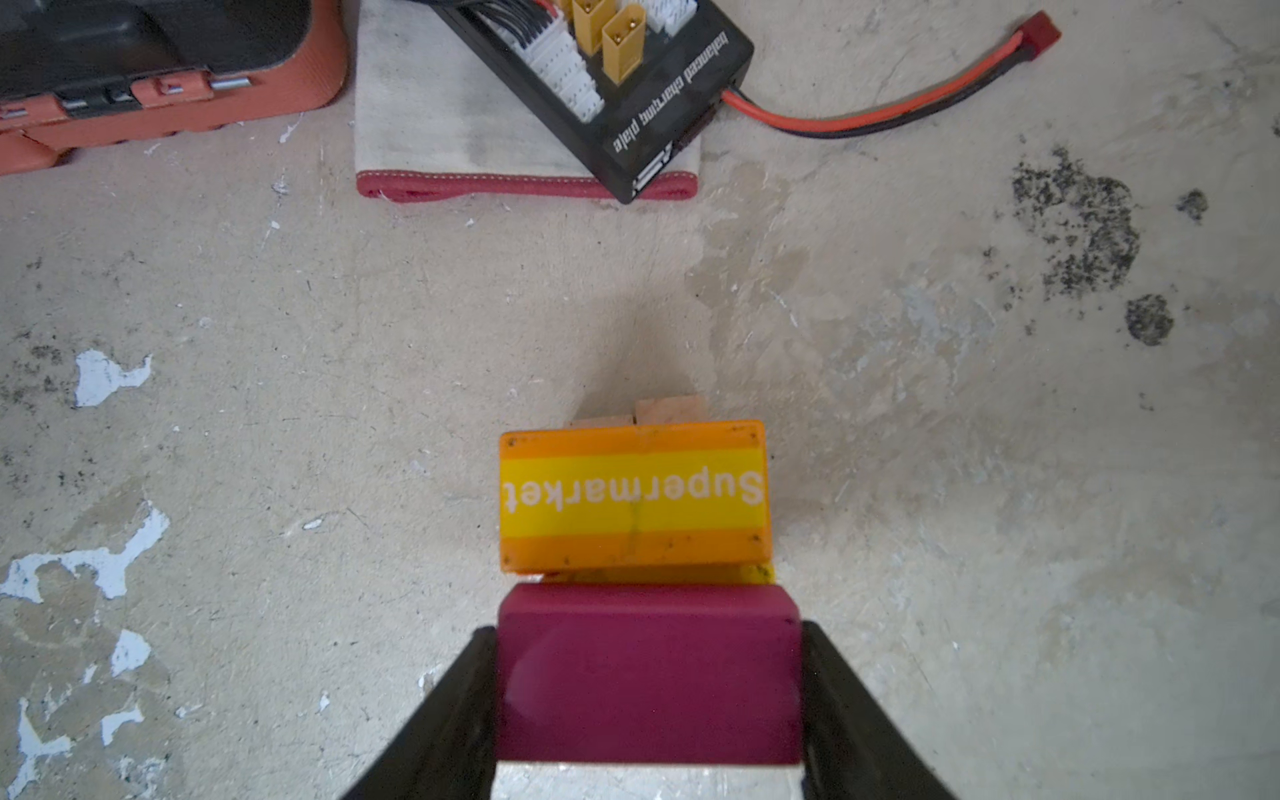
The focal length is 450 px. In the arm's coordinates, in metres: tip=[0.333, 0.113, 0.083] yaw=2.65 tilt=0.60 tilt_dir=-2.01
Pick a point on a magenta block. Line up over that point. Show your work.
Magenta block: at (651, 665)
Going straight down, the gripper lands at: (633, 655)
Error right in the picture ≈ 0.003 m
Error up in the picture ≈ 0.006 m (measured parallel to the ground, though from here the point appears below the landing spot)
Picture right, in the arm's axes = (cos(yaw), sin(yaw)) = (cos(2.65), sin(2.65)) = (-0.882, 0.472)
Picture up, in the arm's axes = (-sin(yaw), cos(yaw)) = (-0.472, -0.882)
Move = error right * picture right + error up * picture up = 0.003 * (-0.882, 0.472) + 0.006 * (-0.472, -0.882) = (-0.005, -0.004) m
New position = tip + move = (0.333, 0.113) + (-0.005, -0.004) = (0.328, 0.109) m
Length of the move = sqrt((-0.005)^2 + (-0.004)^2) = 0.006 m
Already lined up (within 0.02 m)? 0.006 < 0.02, so yes
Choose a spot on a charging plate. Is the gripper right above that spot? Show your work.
Charging plate: at (624, 91)
Going straight down, the gripper lands at: (633, 655)
Error right in the picture ≈ -0.005 m
Error up in the picture ≈ 0.157 m
Picture right, in the arm's axes = (cos(yaw), sin(yaw)) = (cos(2.65), sin(2.65)) = (-0.882, 0.472)
Picture up, in the arm's axes = (-sin(yaw), cos(yaw)) = (-0.472, -0.882)
Move = error right * picture right + error up * picture up = -0.005 * (-0.882, 0.472) + 0.157 * (-0.472, -0.882) = (-0.070, -0.141) m
New position = tip + move = (0.333, 0.113) + (-0.070, -0.141) = (0.263, -0.028) m
Length of the move = sqrt((-0.070)^2 + (-0.141)^2) = 0.157 m
Lined up (within 0.02 m)? 0.157 >= 0.02, so no
